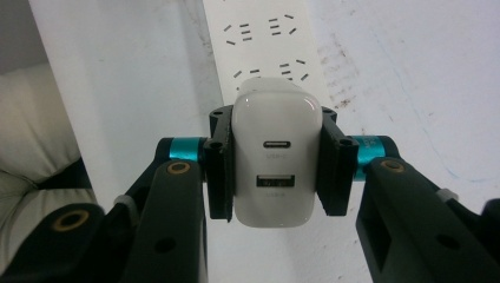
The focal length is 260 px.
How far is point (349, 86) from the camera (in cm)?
24.4
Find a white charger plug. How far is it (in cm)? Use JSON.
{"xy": [276, 120], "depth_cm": 9.7}
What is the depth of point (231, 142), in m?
0.101
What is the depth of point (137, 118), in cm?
23.5
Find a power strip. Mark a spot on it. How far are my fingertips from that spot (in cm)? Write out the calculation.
Where the fingertips would meet: at (269, 156), depth ≈ 11.2 cm
Power strip: at (261, 35), depth ≈ 21.7 cm
Ahead = object depth - fingertip depth = 21.7 - 11.2 = 10.5 cm
Right of the fingertips ≈ 0.1 cm
Down from the fingertips ≈ -9.6 cm
Distance = √(ahead² + right² + down²) = √(10.5² + 0.1² + (-9.6)²) = 14.2 cm
